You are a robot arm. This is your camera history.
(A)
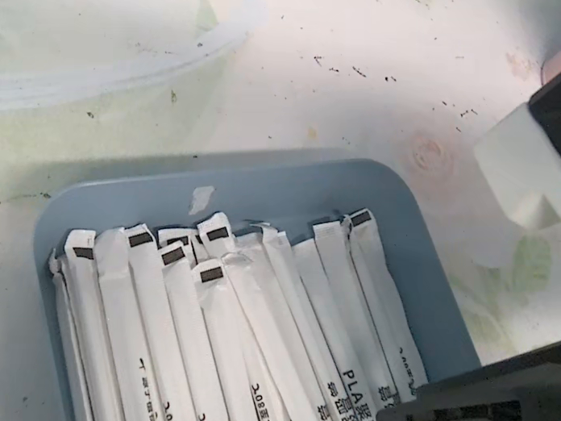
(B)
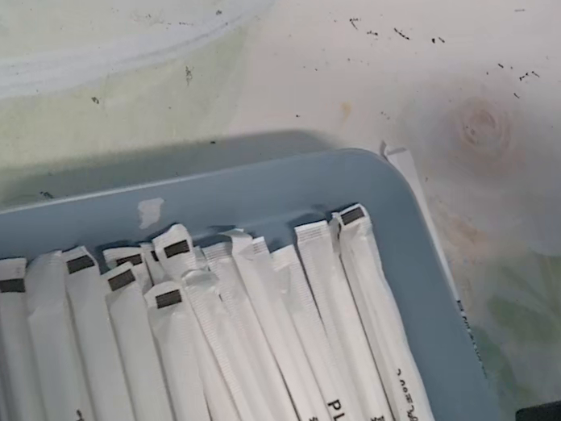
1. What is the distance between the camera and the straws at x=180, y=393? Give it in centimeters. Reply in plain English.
The distance between the camera and the straws at x=180, y=393 comes out to 19.4 cm.
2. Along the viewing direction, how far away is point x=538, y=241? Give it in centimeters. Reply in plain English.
The z-distance from the camera to point x=538, y=241 is 31.0 cm.
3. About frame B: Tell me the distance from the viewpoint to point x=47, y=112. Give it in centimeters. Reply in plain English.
The distance from the camera to point x=47, y=112 is 22.5 cm.
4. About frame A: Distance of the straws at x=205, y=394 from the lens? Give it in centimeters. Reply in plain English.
The straws at x=205, y=394 have a depth from the camera of 22.0 cm.
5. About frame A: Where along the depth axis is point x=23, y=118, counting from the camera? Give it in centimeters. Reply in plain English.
Relative to the camera, point x=23, y=118 sits at a depth of 24.3 cm.
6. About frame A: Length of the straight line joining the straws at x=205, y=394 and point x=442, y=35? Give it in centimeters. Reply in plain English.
The segment joining the straws at x=205, y=394 and point x=442, y=35 has a length of 31.7 cm.
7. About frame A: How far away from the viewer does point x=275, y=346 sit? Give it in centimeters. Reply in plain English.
The distance between the camera and point x=275, y=346 comes out to 24.3 cm.
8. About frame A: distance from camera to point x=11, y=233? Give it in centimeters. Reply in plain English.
The estimated depth of point x=11, y=233 from the camera is 22.1 cm.
